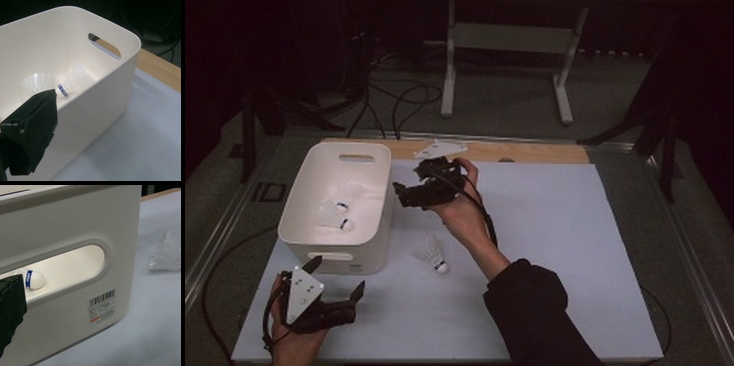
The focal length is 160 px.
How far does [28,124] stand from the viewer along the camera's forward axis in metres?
0.065

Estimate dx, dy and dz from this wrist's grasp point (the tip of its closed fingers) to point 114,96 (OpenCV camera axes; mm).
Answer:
(13, 2, 108)

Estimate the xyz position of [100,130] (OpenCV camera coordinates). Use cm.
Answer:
(1.7, 6.4, 26.2)

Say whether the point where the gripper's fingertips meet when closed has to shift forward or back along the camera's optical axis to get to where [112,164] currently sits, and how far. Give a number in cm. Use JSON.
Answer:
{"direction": "forward", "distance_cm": 14.2}

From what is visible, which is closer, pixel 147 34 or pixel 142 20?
pixel 142 20

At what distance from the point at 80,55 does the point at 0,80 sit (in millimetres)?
152

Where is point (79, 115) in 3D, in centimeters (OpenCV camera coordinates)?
(-1.1, 2.7, 18.1)

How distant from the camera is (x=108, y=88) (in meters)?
0.190

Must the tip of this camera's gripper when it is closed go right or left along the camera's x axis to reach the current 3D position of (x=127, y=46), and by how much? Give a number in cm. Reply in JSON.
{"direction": "right", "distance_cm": 3.5}

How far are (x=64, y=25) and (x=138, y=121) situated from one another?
225mm

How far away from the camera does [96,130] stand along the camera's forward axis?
9.80 inches

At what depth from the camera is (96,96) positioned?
181 millimetres

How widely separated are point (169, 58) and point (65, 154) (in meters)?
1.407

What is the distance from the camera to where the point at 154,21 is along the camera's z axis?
1.403m

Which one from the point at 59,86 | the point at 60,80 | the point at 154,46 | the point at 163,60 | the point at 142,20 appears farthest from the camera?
the point at 154,46

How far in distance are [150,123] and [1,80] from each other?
275 millimetres

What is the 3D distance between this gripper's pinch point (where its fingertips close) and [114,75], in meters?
0.074

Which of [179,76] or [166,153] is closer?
[166,153]

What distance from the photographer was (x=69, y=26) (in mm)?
310

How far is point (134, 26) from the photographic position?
143.6 cm

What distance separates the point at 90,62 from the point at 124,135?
15.6 cm

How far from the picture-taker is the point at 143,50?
0.466 m

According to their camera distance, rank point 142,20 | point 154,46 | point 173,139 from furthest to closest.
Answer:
point 154,46 > point 142,20 > point 173,139

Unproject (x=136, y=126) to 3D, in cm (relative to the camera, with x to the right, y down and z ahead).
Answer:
(8.3, 6.5, 29.1)

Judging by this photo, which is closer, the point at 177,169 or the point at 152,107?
the point at 177,169

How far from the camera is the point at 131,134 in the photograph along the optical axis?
28.1 centimetres

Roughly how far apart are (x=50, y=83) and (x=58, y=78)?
2.09 inches
